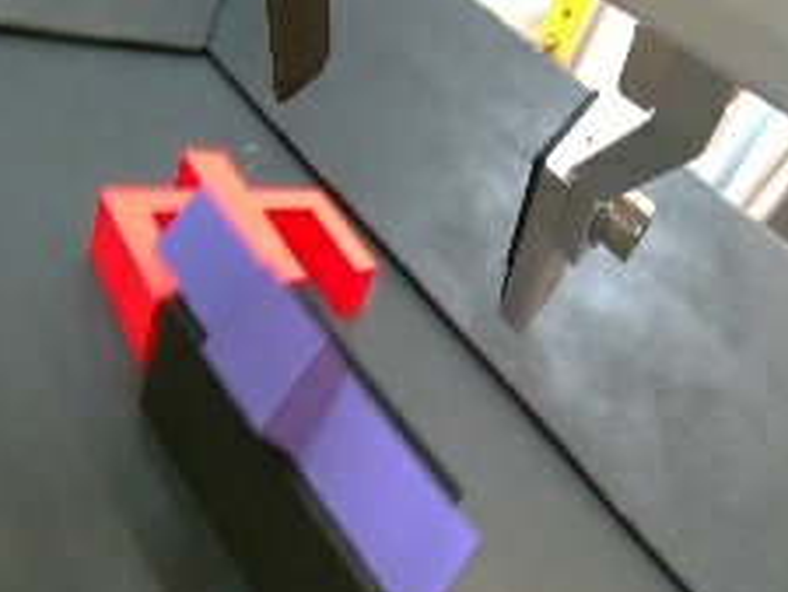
Q: Estimate the purple notched plastic block seen at x=278, y=362's real width, not how big it looks in the image. Roughly is fine.
A: 38 mm
Q: How far are the purple notched plastic block seen at x=278, y=362 and the yellow board seen at x=572, y=8 from each other? Roughly is fine.
A: 454 mm
Q: What's the z-distance of the yellow board seen at x=572, y=8 from the camera? Roughly is fine.
A: 510 mm
